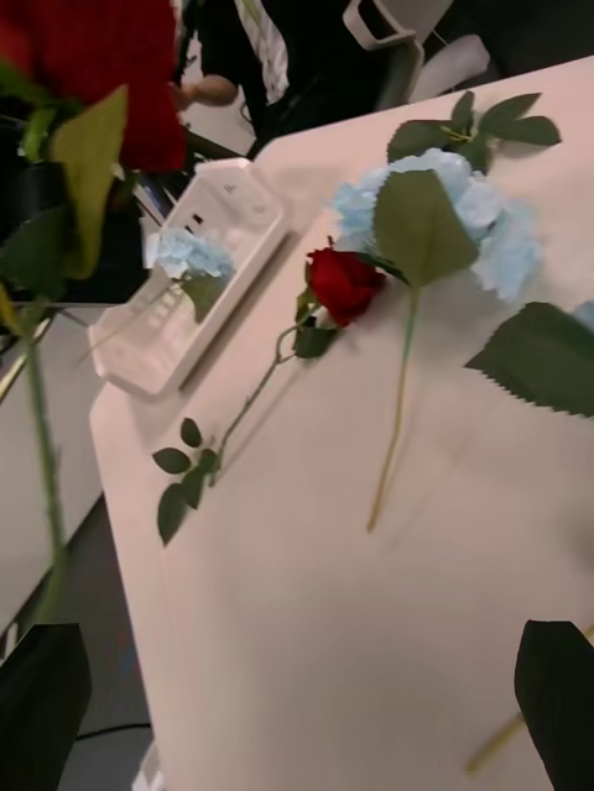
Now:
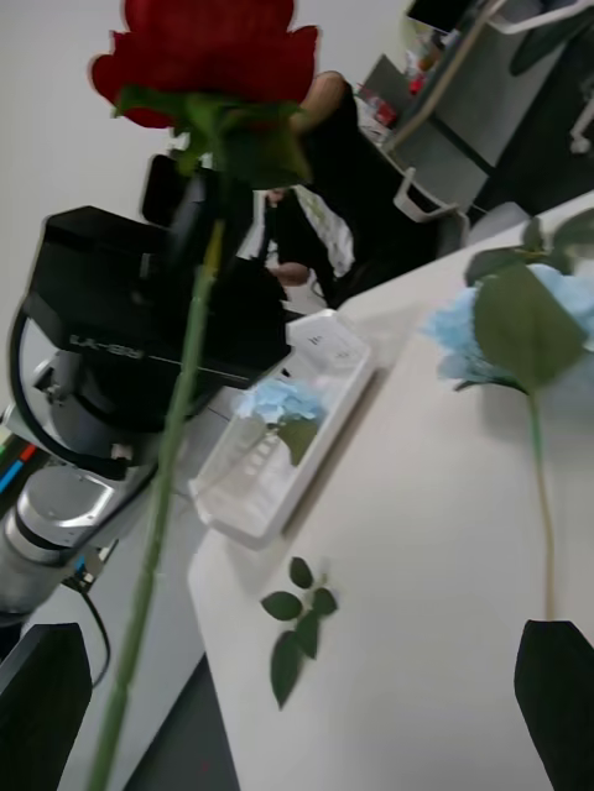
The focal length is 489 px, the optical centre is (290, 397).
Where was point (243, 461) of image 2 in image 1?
[147, 312]
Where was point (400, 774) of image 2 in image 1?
[252, 607]
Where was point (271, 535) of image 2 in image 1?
[168, 392]
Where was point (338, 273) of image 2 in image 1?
[270, 98]
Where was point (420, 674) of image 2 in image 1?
[279, 533]
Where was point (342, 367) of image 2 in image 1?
[256, 223]
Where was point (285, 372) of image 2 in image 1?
[196, 218]
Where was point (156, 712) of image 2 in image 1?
[68, 524]
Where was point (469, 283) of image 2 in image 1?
[389, 158]
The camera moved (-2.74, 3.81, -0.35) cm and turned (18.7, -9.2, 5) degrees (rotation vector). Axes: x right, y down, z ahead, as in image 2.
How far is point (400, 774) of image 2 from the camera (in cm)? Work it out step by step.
Match in image 1: (252, 607)
Lens distortion: too large to triangulate
Depth ≈ 33.7 cm
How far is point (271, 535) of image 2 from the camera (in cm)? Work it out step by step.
Match in image 1: (168, 392)
Lens distortion: small
With the camera's turn undone = (168, 392) rotated by (-18.7, 9.2, -5) degrees = (252, 563)
Disparity in y = 563 − 535 = 28 px
Pixels from centre = 563 − 397 = 166 px
Depth = (focal length × move down − pixels from centre × move ahead) ÷ disparity = (489 × 3.81 − 166 × (-0.35)) ÷ 28 = (1863.09 − (-58.1)) ÷ 28 = 1921.19 ÷ 28 = 68.6 cm
